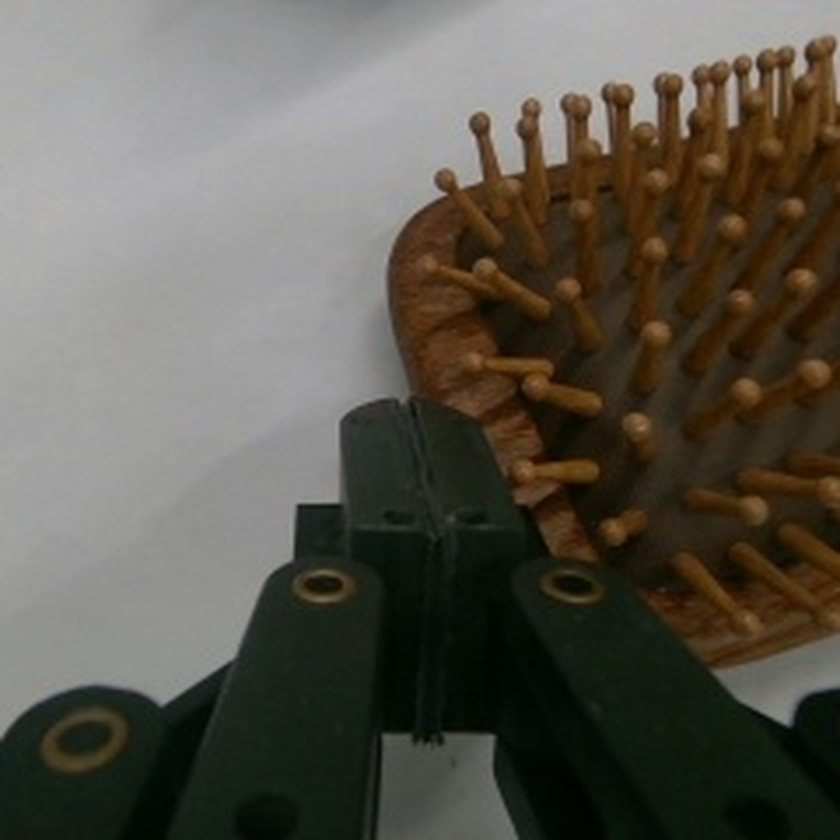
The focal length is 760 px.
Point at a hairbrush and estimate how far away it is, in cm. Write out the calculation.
Pixel: (736, 309)
Endpoints: (708, 65), (828, 630)
Apparent span = √((828 - 708)² + (630 - 65)²) = 578 px
True span ≈ 7.6 cm
Depth = focal length · true span / apparent span = 760 · 7.6 / 578 = 10.0 cm
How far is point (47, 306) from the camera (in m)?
0.137
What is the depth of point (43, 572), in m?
0.114
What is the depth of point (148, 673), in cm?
10.7
